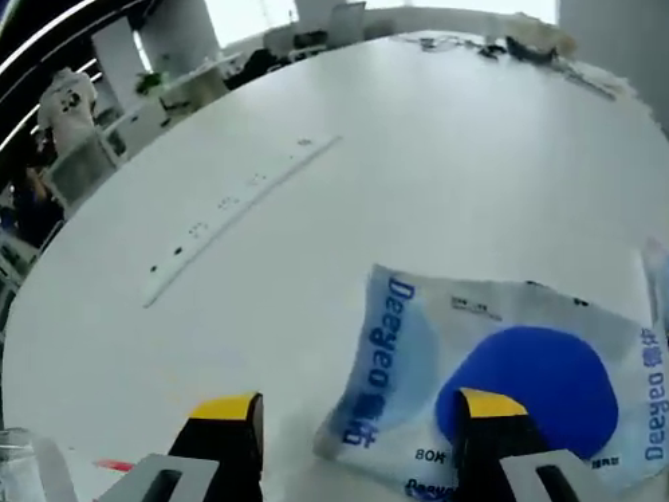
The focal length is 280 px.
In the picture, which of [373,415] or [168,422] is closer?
[373,415]

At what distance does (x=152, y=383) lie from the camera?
0.165 metres

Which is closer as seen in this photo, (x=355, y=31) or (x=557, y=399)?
(x=557, y=399)

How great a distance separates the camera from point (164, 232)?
0.290 metres

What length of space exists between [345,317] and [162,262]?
203 millimetres

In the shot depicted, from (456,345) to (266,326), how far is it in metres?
0.119

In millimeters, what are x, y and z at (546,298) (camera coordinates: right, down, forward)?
(126, 26, 134)

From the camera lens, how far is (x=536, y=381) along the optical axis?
0.105m

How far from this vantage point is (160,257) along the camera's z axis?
0.261m

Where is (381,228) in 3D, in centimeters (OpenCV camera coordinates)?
(3.6, -1.7, 21.7)

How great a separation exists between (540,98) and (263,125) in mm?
517

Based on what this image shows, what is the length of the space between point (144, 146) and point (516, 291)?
9.806ft

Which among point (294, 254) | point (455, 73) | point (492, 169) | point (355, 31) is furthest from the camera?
point (355, 31)

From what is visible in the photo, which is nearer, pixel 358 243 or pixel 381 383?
pixel 381 383

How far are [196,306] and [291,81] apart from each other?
646mm

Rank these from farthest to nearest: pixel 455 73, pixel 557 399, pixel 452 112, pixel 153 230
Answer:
1. pixel 455 73
2. pixel 452 112
3. pixel 153 230
4. pixel 557 399

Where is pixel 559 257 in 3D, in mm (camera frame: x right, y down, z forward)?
(168, 1, 165)

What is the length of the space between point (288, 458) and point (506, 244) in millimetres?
201

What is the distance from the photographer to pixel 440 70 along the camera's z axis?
0.522 metres

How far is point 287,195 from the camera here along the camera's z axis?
274 mm

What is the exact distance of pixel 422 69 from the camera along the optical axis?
53.8 cm

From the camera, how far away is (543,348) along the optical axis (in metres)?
0.115

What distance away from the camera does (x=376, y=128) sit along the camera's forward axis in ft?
1.116
